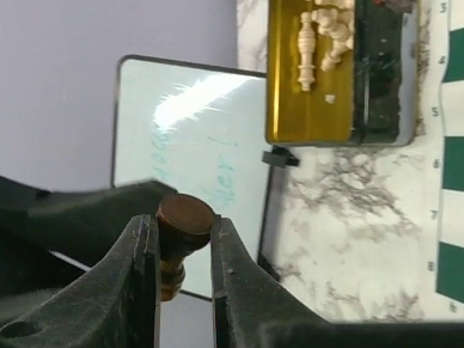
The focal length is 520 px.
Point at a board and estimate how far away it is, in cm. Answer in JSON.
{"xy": [190, 107], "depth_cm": 61.9}
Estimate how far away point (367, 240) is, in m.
0.45
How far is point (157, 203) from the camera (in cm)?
20.9
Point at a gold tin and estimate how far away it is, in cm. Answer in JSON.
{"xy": [356, 107], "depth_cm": 38.1}
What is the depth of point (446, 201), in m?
0.36
